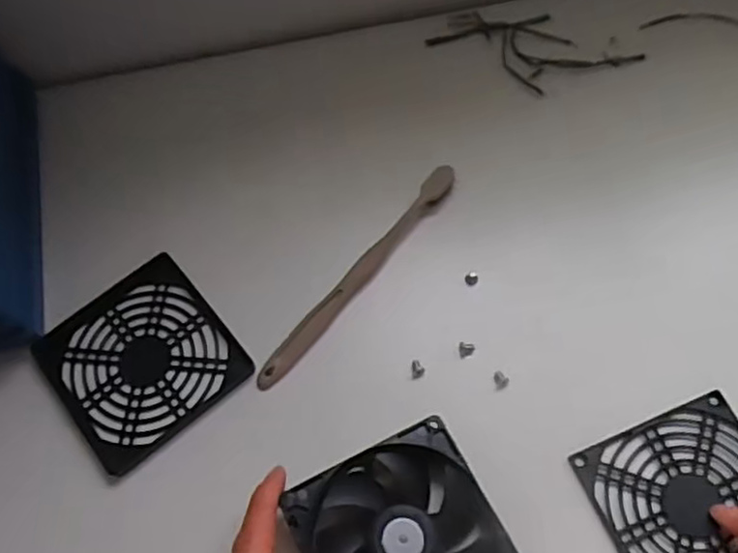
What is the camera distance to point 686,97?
1.527 feet

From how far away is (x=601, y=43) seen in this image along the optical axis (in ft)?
1.56

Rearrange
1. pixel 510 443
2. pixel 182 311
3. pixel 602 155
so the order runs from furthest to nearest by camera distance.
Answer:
pixel 602 155
pixel 182 311
pixel 510 443

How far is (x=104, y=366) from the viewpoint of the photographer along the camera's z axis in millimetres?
402

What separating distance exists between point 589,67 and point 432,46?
0.352 ft

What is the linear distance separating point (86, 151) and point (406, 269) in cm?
22.6

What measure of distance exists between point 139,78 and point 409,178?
197 mm

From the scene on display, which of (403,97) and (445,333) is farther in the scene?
(403,97)

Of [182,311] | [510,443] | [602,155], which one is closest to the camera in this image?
[510,443]

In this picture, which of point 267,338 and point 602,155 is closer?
point 267,338

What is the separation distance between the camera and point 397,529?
332 millimetres

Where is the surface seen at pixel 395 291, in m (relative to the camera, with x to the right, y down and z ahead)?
(0.015, 0.009, 0.406)

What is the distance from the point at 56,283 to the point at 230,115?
0.16 m

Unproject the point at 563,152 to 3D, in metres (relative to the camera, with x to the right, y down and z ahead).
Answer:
(0.128, -0.082, 0.451)

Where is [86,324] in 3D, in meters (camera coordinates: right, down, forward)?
(-0.170, 0.029, 0.408)

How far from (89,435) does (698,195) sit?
0.41 meters

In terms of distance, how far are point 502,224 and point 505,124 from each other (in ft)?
0.25

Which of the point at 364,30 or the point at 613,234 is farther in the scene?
the point at 364,30

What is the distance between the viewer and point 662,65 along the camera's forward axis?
1.537ft

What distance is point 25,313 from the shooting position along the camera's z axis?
39.2 centimetres

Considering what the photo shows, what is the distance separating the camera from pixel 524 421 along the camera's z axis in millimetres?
376

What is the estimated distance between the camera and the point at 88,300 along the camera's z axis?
0.41 meters

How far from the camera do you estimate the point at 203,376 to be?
1.298ft
